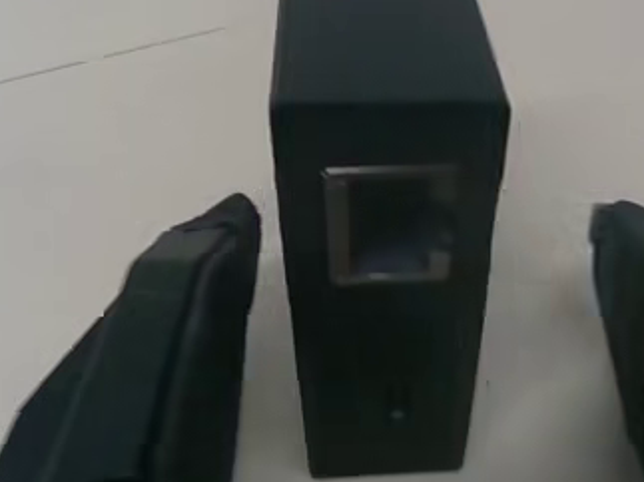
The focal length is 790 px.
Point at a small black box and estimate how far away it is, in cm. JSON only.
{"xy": [387, 96], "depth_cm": 7.1}
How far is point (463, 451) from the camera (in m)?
0.09
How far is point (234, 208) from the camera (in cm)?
10.5
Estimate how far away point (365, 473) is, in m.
0.09
